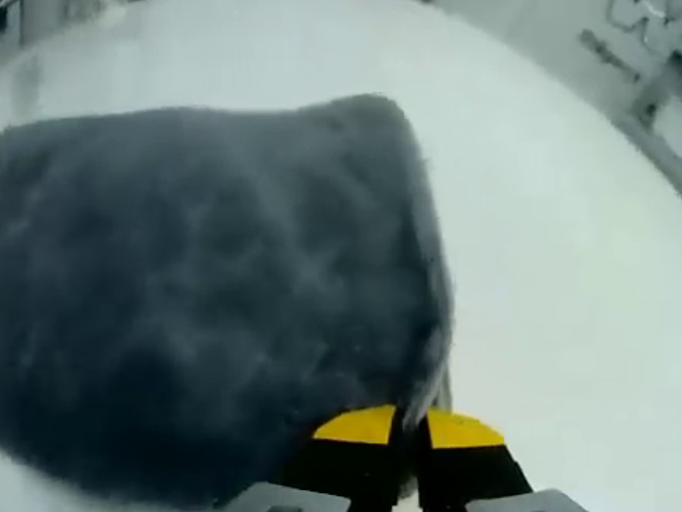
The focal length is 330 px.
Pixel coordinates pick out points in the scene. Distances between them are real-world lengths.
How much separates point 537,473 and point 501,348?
0.071 meters

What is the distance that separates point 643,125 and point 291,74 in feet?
7.780

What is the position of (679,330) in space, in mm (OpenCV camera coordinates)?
(336, 78, 195)

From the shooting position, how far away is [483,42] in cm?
61.1

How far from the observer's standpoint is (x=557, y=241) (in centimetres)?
21.9

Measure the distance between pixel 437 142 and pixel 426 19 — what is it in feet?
1.925

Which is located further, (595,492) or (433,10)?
(433,10)

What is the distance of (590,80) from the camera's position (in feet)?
5.854

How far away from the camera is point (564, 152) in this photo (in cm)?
33.5

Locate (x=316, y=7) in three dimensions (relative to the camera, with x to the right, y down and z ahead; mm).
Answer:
(-67, -439, 468)

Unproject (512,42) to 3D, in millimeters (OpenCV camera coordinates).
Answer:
(1400, -1893, 2164)

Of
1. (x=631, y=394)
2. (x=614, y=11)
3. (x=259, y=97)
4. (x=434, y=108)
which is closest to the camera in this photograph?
(x=631, y=394)

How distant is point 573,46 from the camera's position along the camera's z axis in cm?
175.4

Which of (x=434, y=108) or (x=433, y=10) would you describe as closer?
(x=434, y=108)

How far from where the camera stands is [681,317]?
0.681 feet

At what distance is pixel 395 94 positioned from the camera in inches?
11.65

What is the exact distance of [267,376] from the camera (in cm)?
11.1

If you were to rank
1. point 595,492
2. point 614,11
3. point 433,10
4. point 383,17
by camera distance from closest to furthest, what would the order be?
point 595,492 → point 383,17 → point 433,10 → point 614,11

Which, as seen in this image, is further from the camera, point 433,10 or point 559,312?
point 433,10

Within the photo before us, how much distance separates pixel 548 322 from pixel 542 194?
0.139 metres

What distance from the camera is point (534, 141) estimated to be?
32.1 centimetres

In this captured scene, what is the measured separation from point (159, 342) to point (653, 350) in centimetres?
33.0
